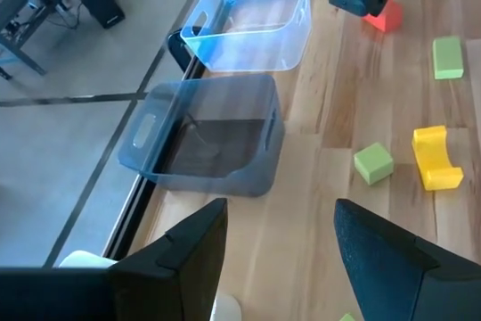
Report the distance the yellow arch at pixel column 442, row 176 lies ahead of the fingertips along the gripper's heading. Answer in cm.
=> 16.3
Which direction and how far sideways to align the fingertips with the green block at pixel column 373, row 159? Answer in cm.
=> right: 11.2
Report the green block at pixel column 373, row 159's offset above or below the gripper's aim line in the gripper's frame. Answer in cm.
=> down: 4.7
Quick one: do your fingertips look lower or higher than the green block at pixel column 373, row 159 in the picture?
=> Lower.
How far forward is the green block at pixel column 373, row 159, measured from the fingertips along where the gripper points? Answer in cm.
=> 19.7
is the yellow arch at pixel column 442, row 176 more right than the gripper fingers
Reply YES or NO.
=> YES.
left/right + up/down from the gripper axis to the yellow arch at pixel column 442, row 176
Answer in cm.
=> right: 16.8, down: 5.3
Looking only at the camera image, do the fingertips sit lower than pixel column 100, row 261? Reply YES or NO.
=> NO.
